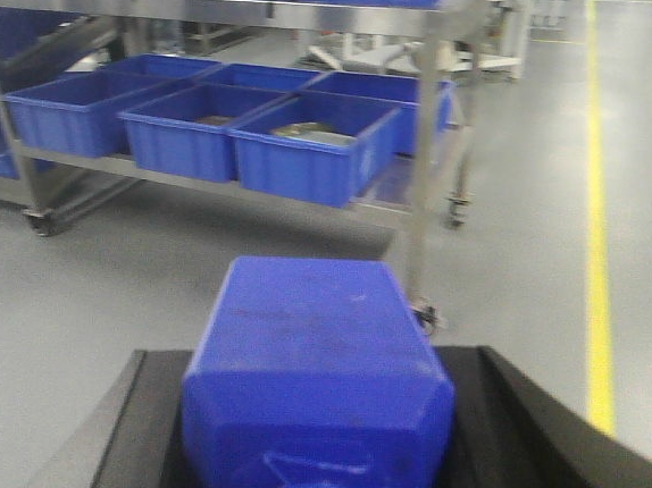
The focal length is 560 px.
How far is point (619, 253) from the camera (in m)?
1.974
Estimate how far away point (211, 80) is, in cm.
217.8
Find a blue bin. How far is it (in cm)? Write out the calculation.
Pixel: (318, 390)
Edges: (183, 390), (452, 390)
Size in the image = 452 - 183 = 269 px
Real size ~ 4.3 cm
Distance from the camera = focal length * real size / size in the image = 560 * 4.3 / 269 = 9.0 cm
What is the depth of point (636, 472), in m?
0.075
